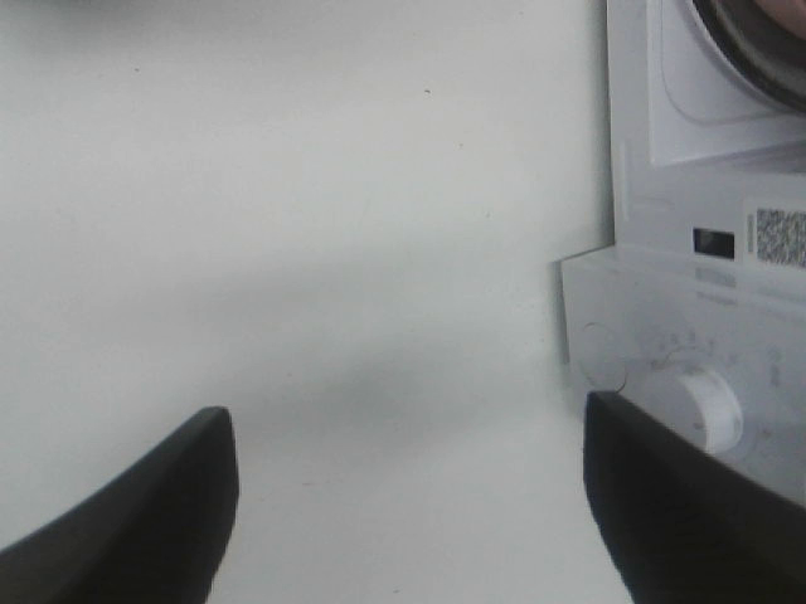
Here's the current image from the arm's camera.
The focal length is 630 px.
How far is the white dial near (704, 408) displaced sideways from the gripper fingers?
Best guess: 11.5 centimetres to the right.
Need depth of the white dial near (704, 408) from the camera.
Estimated at 23.8 centimetres.
